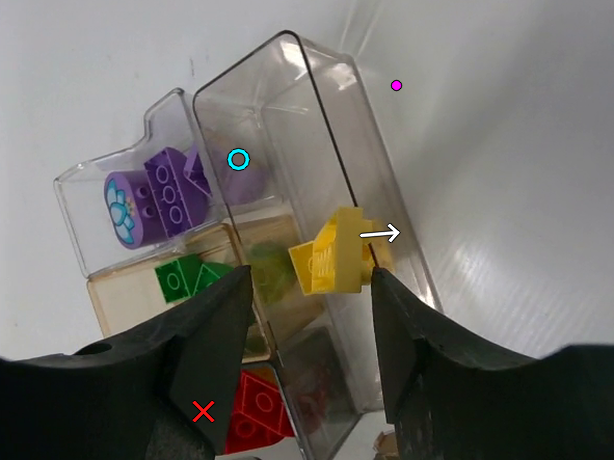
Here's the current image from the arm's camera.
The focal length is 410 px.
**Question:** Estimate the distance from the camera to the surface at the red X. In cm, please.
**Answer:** It's roughly 9.5cm from the lens.

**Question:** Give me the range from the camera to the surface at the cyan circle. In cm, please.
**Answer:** Estimated at 25.0cm.

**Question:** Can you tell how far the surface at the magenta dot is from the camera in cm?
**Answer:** Close to 22.8cm.

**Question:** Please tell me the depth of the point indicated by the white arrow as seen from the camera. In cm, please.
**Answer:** Close to 24.3cm.

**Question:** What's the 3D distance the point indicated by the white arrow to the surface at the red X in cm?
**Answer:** Just about 17.2cm.

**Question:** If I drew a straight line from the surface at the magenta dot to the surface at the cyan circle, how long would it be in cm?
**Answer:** Estimated: 10.3cm.

